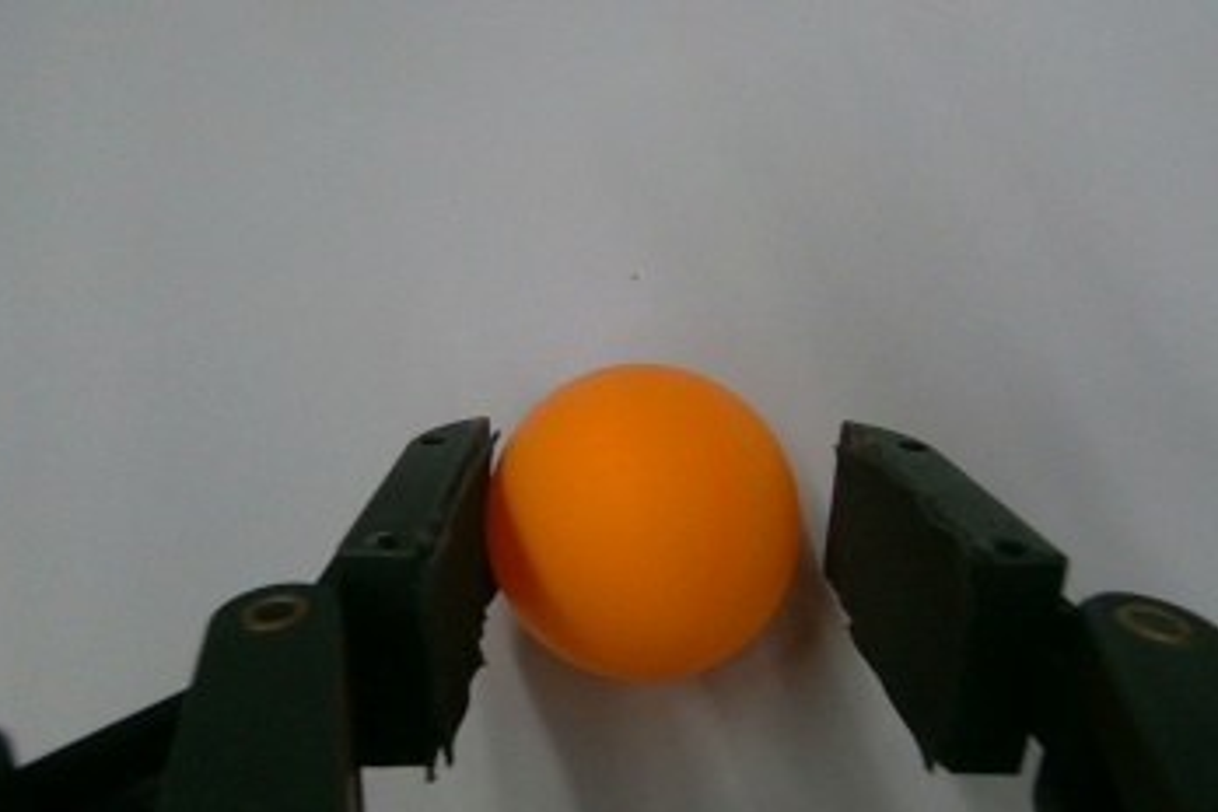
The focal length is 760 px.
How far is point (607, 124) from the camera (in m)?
0.15
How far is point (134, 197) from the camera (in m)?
0.16
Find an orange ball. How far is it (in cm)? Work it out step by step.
Location: (642, 516)
Endpoints: (644, 365), (644, 677)
Size in the image = 677 - 365 = 312 px
Actual size: about 3.6 cm
Distance = focal length * actual size / size in the image = 760 * 3.6 / 312 = 8.8 cm
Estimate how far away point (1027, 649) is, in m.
0.06
